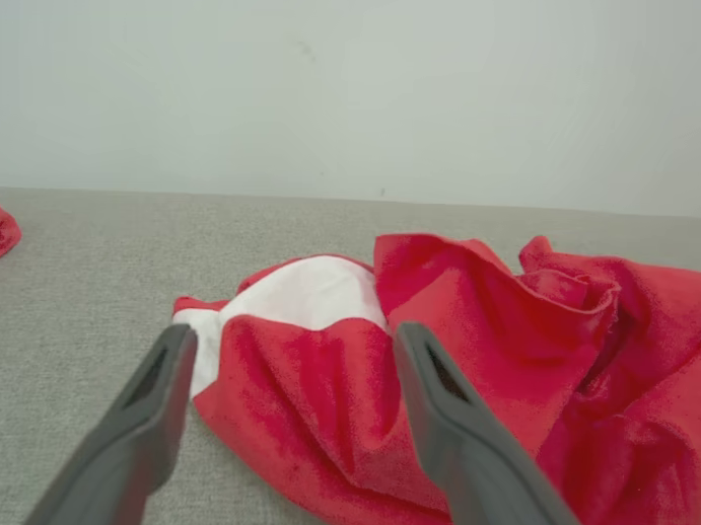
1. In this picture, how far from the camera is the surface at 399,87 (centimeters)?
64.6
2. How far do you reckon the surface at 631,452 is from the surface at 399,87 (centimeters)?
55.8
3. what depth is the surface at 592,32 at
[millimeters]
668
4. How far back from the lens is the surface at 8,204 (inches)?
13.0
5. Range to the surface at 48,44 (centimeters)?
51.8
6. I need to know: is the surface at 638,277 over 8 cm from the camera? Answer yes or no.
yes
